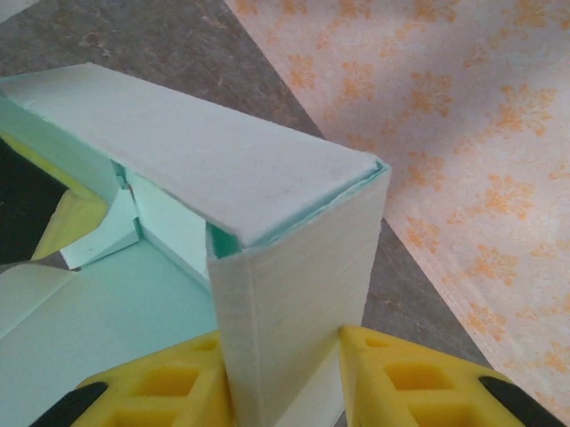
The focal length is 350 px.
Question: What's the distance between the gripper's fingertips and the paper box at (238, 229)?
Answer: about 5.0 cm

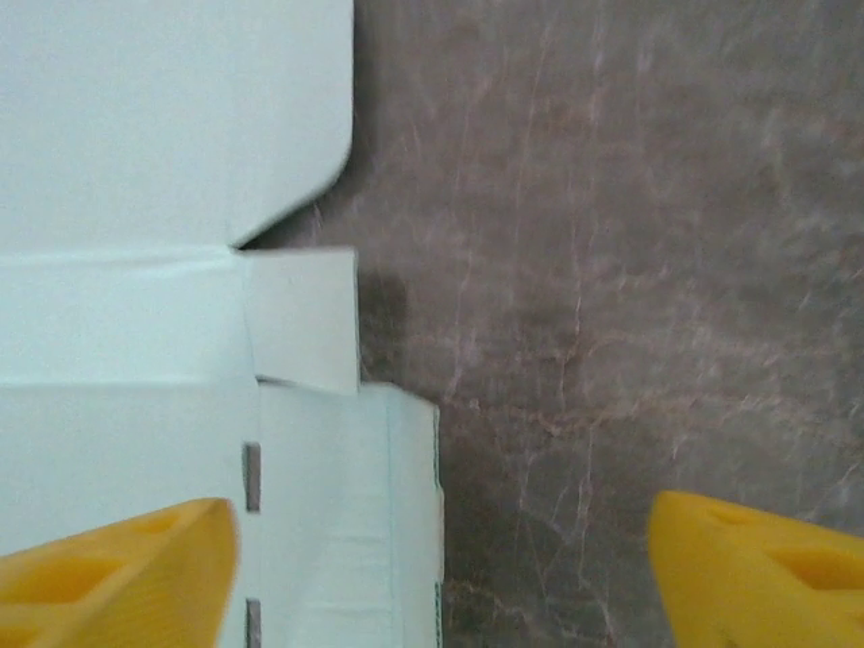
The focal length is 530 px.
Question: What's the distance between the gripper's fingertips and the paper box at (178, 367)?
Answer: about 10.7 cm

